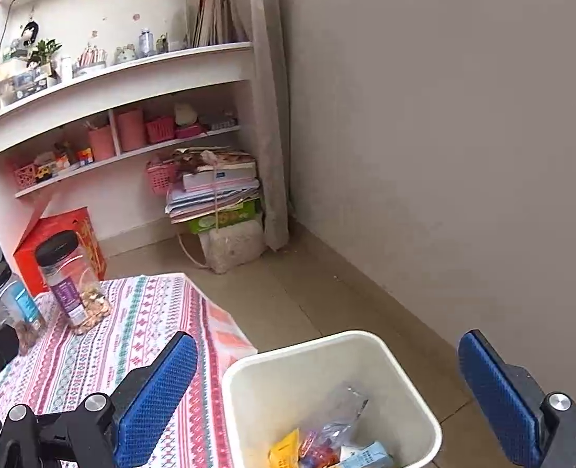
The depth at pixel x=135, y=75 is 78.3 cm.
The real-world distance between pixel x=273, y=59 and pixel x=135, y=75 is approximately 42.6 cm.
In this photo, of pixel x=178, y=36 and pixel x=188, y=293, the more distant one is pixel x=178, y=36.
The distance between the lens and pixel x=140, y=213 is 134.0 cm.
The segment joining pixel x=309, y=331 and pixel x=140, y=213 has a length of 95.7 cm.
Between pixel x=178, y=36 and pixel x=188, y=293, the distance is 110.0 cm.
